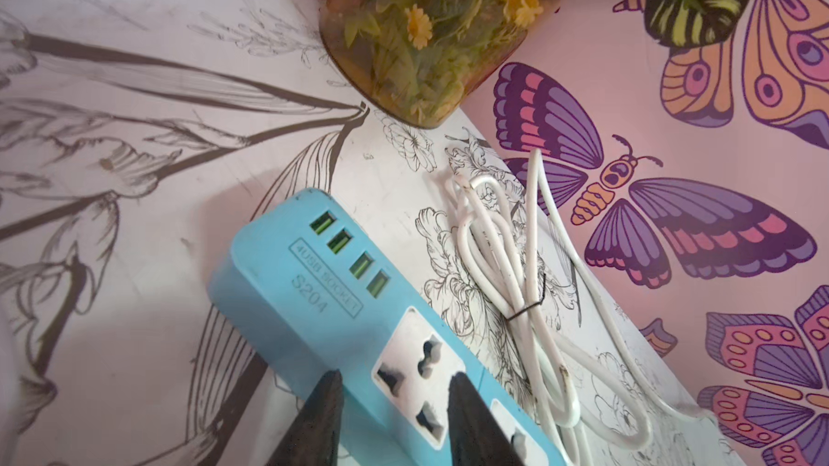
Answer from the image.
Is the gap between the fingertips and the tied coil at (510, 277) smaller than 7 centimetres? Format: JSON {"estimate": false}
what's the forward distance to the power strip at (304, 286) from the fingertips along the tool axis
Measure in centimeters. Format: JSON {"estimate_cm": 2.1}
Give the horizontal offset in the image from the fingertips to the power strip at (304, 286). Measure in centimeters. Format: JSON Count right as positive. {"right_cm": -3.1}
in my own camera frame should I move up or down so I'm pointing straight at the power strip at (304, 286)
Format: JSON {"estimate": "up"}
